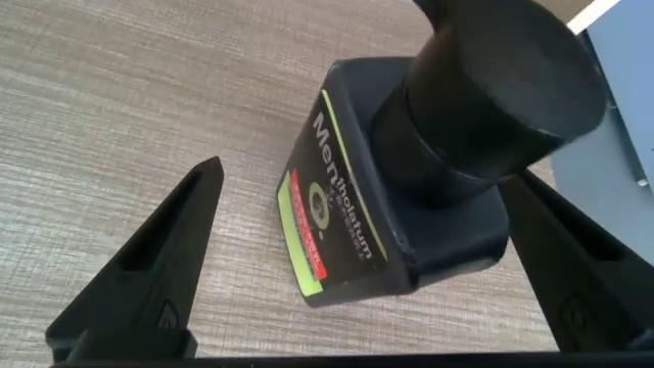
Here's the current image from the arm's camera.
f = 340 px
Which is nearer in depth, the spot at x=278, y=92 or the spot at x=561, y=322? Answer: spot at x=561, y=322
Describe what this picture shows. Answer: A black Mentholatum container with a large round black top sits on a wood-grain surface, with dark gripper fingers at the edges of the view.
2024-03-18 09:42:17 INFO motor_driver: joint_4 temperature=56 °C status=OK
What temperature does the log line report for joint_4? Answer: The log reports 56 °C for joint_4.
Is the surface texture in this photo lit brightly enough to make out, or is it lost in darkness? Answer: Bright enough to make out
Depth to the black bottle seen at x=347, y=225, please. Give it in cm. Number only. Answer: 8.8
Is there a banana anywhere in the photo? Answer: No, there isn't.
